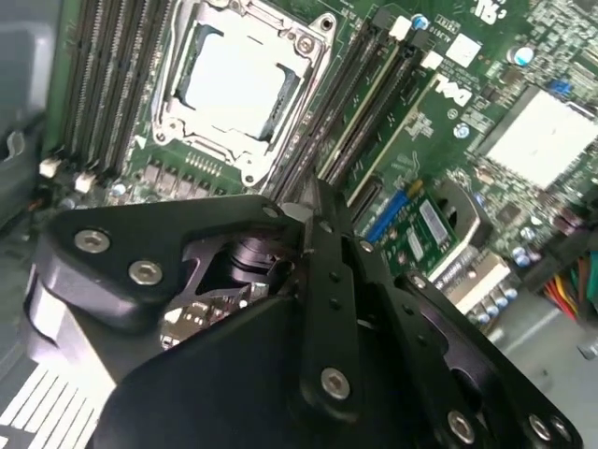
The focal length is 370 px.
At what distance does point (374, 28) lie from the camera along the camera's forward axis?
0.167 metres

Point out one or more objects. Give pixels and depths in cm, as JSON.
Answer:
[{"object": "open socket", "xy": [237, 79], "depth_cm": 18.9}]

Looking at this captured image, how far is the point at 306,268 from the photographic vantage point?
95 millimetres

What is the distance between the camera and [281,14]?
6.92 inches

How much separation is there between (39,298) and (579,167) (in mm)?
264

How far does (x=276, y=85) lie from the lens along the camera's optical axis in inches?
7.50

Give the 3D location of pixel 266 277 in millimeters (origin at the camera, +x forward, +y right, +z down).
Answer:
(112, -9, 17)

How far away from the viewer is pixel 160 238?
0.267 feet

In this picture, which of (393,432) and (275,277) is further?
(275,277)

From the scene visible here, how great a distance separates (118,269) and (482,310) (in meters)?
0.268

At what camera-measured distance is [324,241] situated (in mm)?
116

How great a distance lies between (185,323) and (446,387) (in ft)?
0.721

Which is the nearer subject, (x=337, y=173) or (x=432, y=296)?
(x=432, y=296)

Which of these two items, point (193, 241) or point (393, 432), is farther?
point (193, 241)

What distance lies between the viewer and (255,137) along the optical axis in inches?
8.15

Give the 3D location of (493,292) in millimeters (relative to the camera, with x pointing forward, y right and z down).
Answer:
(262, 140, 50)

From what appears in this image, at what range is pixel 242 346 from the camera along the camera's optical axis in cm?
7.0

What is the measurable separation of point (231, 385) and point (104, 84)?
0.192 m
